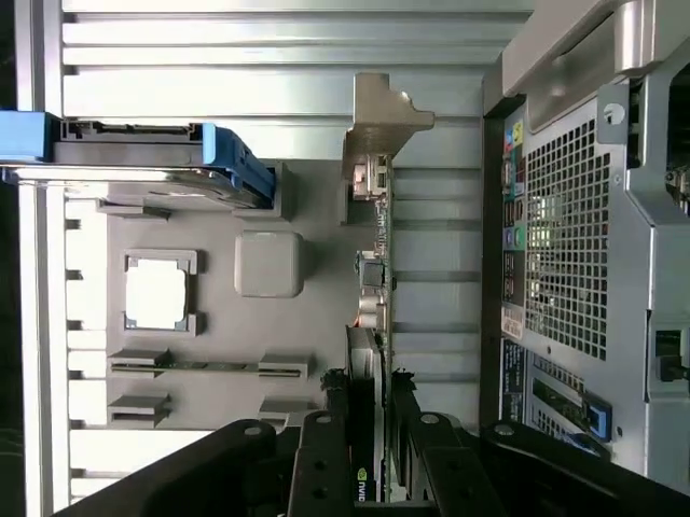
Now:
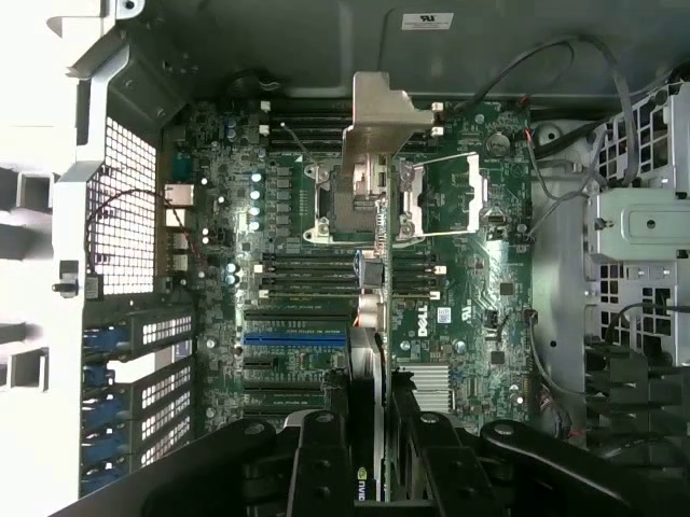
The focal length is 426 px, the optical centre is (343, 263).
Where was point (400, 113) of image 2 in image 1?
moved
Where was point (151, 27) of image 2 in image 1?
out of view
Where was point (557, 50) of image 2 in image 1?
out of view
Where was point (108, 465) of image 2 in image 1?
out of view
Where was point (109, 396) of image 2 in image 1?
hidden
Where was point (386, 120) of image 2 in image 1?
moved
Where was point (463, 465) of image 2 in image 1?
on the gripper
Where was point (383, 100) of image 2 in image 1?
moved
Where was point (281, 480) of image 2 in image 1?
on the gripper
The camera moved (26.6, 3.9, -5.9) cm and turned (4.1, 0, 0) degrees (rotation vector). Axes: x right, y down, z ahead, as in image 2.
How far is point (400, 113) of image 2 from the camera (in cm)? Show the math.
In image 1: it moved, so can't triangulate
Depth by eye ~ 11.9 cm
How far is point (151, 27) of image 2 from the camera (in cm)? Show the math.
In image 1: out of view, so can't triangulate
Depth by eye ~ 25.2 cm
